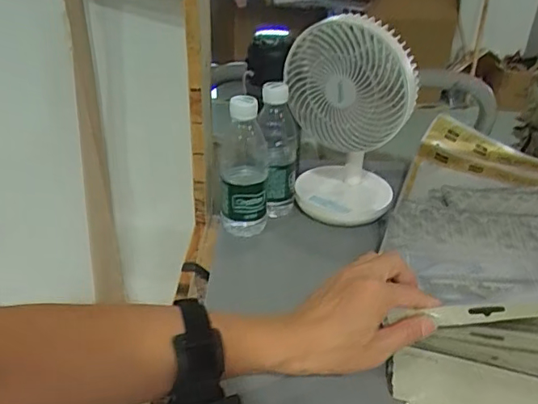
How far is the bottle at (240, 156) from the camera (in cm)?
63.6
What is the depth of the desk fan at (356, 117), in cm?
64.1
